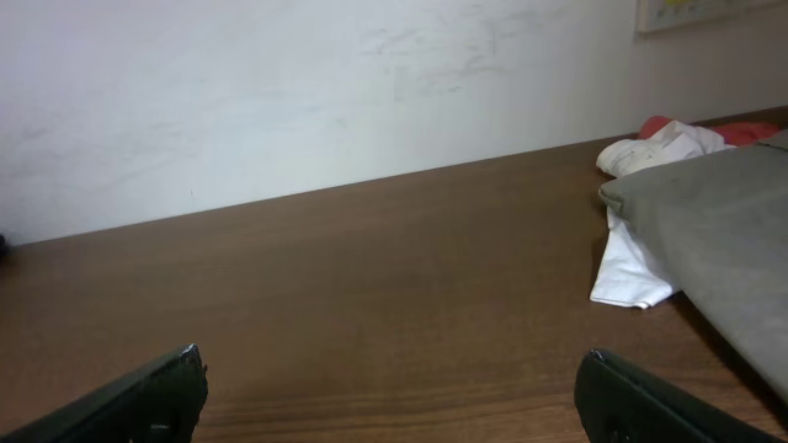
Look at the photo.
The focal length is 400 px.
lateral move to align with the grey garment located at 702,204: 27.8 centimeters to the right
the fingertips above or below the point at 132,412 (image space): above
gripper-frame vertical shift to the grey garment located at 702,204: 6.4 centimeters down
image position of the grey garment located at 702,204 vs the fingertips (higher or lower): higher
